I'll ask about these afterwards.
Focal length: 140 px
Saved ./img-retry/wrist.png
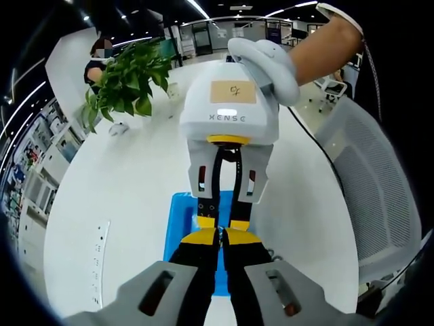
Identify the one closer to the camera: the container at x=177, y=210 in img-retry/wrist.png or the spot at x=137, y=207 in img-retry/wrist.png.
the container at x=177, y=210 in img-retry/wrist.png
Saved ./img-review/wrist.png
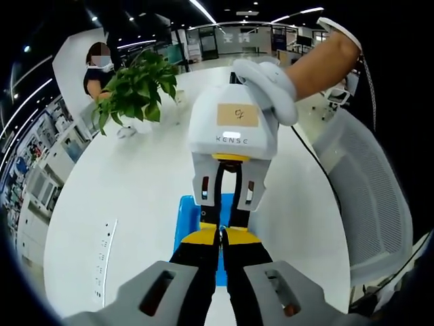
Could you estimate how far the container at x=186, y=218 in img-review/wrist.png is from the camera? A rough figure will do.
~275 mm
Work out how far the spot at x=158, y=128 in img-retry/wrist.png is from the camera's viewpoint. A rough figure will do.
~492 mm
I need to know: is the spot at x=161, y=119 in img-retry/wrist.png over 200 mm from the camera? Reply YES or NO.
YES
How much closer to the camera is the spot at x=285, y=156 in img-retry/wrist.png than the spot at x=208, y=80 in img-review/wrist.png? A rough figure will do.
638 mm
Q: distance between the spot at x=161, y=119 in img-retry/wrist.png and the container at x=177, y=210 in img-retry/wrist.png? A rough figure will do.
~422 mm
